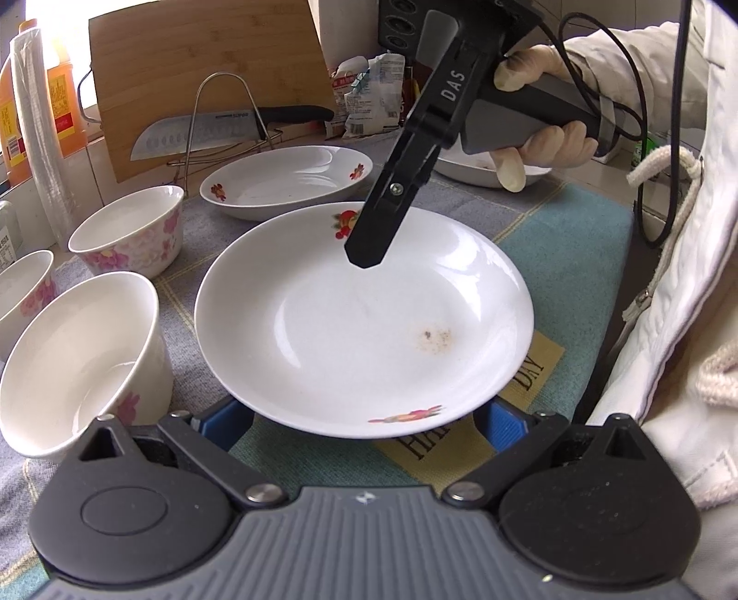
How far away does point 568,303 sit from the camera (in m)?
0.218

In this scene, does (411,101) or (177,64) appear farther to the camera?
(411,101)

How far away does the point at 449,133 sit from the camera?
11.6 cm

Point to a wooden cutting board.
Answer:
[207,60]

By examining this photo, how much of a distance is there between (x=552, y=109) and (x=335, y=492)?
0.747 ft

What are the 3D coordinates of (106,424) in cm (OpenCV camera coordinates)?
(-7.7, 3.4, 7.7)

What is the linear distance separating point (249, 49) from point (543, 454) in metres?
0.546

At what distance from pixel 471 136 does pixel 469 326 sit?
0.362ft

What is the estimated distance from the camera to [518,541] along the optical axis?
4.4 cm

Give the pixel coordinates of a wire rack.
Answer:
[202,134]

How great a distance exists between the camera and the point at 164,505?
0.050 metres

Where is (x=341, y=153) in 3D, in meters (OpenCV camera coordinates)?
(-0.028, -0.184, 0.375)

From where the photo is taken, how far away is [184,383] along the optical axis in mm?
175

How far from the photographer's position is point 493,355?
15.3 cm

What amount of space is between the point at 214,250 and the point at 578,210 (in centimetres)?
39.6

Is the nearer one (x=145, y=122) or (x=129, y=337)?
(x=129, y=337)

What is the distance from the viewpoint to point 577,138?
168mm

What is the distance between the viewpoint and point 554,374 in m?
0.174

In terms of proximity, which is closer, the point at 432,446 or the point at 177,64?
the point at 432,446

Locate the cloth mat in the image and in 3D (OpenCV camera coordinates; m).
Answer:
(576, 258), at (0.189, -0.046, 0.265)
